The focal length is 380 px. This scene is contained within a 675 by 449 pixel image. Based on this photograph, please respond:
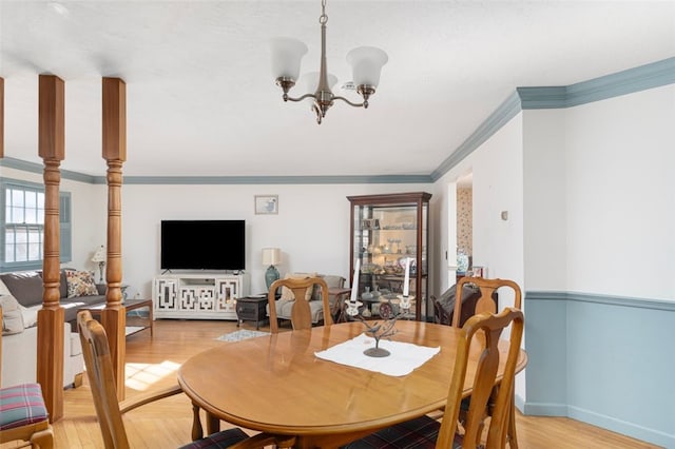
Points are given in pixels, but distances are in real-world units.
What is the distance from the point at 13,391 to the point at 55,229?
1.05m

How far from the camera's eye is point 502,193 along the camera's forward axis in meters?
3.05

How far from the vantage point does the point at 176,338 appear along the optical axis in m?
4.81

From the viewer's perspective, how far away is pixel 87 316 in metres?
1.21

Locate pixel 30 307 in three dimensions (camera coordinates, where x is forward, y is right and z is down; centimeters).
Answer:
(455, -366, 99)

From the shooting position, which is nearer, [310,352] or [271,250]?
[310,352]

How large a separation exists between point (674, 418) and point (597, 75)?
2.11 m

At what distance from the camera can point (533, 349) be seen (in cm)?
262

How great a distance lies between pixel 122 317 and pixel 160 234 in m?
3.87

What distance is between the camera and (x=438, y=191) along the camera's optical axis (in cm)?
570

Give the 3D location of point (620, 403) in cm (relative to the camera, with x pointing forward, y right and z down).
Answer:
(241, 179, 113)

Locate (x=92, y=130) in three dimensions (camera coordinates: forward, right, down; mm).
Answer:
(3615, -2321, -894)

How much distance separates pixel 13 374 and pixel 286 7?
304 cm

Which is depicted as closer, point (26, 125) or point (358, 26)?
point (358, 26)

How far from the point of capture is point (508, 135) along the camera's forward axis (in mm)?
2916

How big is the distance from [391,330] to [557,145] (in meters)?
1.74

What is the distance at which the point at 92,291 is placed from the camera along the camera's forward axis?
5324 mm

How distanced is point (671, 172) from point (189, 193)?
19.5 ft

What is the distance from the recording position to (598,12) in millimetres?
1698

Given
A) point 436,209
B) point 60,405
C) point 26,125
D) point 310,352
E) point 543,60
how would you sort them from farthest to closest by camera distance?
point 436,209
point 26,125
point 60,405
point 543,60
point 310,352

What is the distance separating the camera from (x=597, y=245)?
2.49 m

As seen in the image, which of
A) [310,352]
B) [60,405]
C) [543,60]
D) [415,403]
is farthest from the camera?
[60,405]

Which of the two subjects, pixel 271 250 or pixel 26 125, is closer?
pixel 26 125
